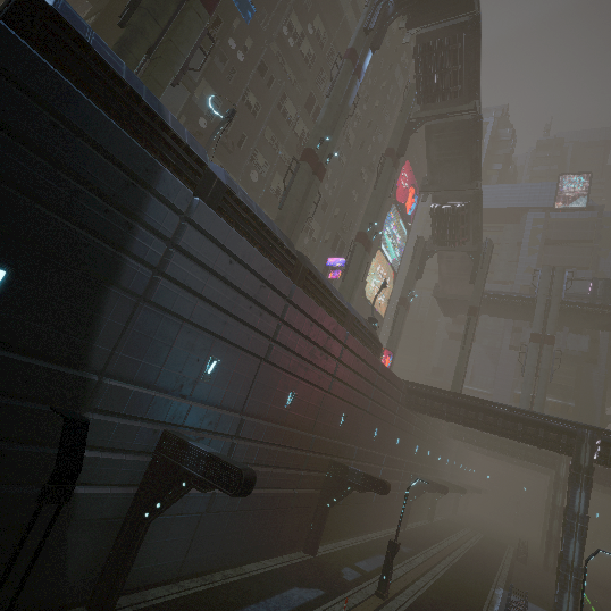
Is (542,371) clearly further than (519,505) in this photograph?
No

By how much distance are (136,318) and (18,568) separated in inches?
258

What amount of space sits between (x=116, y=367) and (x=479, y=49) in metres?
34.4

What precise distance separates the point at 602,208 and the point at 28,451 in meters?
72.0

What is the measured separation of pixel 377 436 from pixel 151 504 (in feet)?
63.9

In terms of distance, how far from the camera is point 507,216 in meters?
62.7

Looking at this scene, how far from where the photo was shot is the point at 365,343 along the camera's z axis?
80.7 feet

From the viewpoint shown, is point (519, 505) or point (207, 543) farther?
point (519, 505)

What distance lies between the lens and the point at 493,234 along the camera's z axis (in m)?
63.1

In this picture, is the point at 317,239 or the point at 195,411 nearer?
the point at 195,411

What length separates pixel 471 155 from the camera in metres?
33.4

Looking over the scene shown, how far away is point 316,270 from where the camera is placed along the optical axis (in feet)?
62.7

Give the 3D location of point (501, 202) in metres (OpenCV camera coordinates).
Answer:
(34.82, -18.15, 62.93)

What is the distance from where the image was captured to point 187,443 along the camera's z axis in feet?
35.7

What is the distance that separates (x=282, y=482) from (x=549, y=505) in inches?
2031

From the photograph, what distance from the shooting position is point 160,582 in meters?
12.6

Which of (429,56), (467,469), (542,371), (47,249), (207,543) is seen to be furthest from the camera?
(467,469)

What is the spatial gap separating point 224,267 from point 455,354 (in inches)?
2058

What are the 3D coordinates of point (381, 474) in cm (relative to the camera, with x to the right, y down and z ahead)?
(598, 1325, 2811)

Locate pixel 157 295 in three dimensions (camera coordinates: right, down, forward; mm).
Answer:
(-4328, -273, 10917)

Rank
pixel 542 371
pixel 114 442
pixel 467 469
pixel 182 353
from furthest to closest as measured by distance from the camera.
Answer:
pixel 467 469 > pixel 542 371 > pixel 182 353 > pixel 114 442

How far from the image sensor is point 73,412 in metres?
5.78

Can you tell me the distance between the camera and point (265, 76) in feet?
93.7
